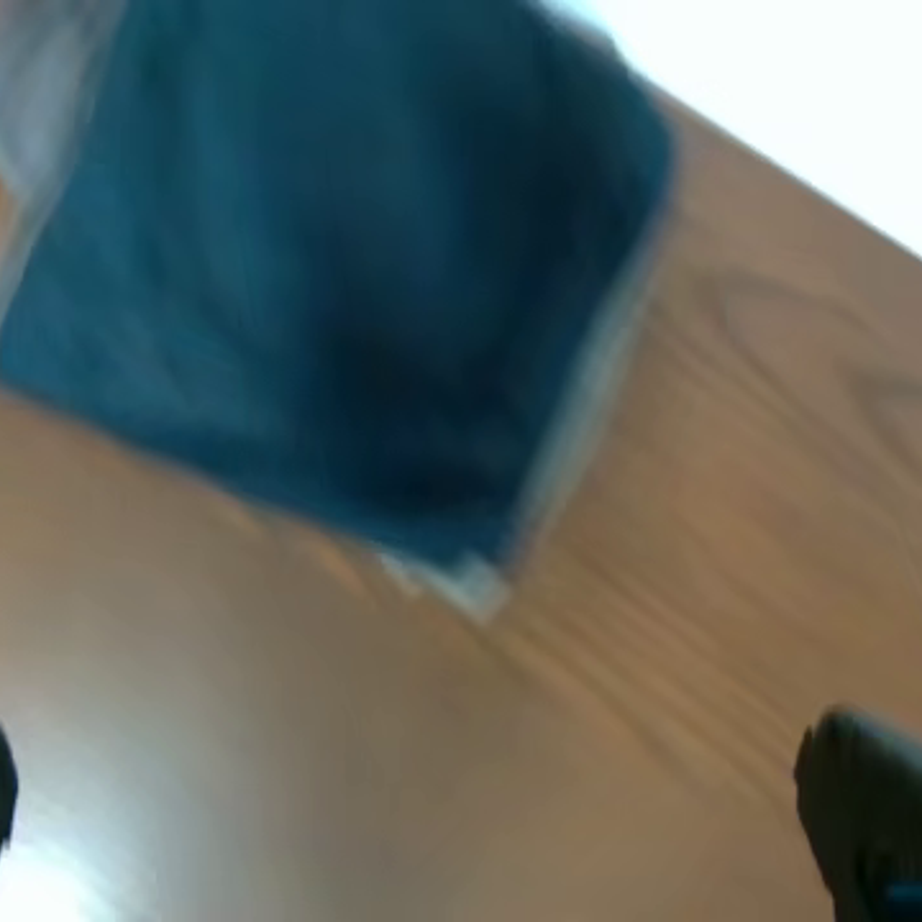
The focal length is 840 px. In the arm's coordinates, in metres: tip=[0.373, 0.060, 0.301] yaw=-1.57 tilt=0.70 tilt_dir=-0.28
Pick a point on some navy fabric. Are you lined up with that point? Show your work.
Navy fabric: pixel (364, 193)
Spot straight below the gripper: (256, 669)
Gap right in the picture ≈ 0.034 m
Gap up in the picture ≈ 0.206 m
Picture right, in the arm's axes = (cos(yaw), sin(yaw)) = (cos(-1.57), sin(-1.57)) = (0.001, -1.000)
Picture up, in the arm's axes = (-sin(yaw), cos(yaw)) = (1.000, 0.001)
Move = gap right · picture right + gap up · picture up = 0.034 · (0.001, -1.000) + 0.206 · (1.000, 0.001) = (0.206, -0.034) m
Target = tip + move = (0.373, 0.060) + (0.206, -0.034) = (0.579, 0.026) m
Length of the move = √(0.206² + (-0.034)²) = 0.209 m
Lined up (within 0.02 m)? 0.209 ≥ 0.02, so no
